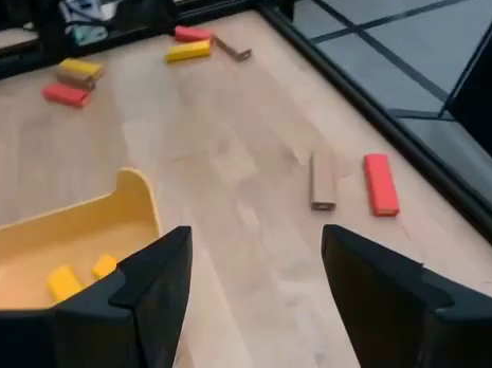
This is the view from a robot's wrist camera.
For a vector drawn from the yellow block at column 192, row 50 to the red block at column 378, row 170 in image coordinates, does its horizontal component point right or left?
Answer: right
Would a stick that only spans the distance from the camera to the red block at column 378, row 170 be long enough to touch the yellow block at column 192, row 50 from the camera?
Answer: no
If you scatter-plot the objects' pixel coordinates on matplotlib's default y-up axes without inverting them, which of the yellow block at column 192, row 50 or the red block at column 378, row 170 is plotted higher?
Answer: the red block
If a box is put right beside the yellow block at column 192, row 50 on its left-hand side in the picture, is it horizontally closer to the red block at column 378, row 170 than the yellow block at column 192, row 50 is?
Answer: no
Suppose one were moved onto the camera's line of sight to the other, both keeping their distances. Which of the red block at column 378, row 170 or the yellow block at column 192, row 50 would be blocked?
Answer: the yellow block
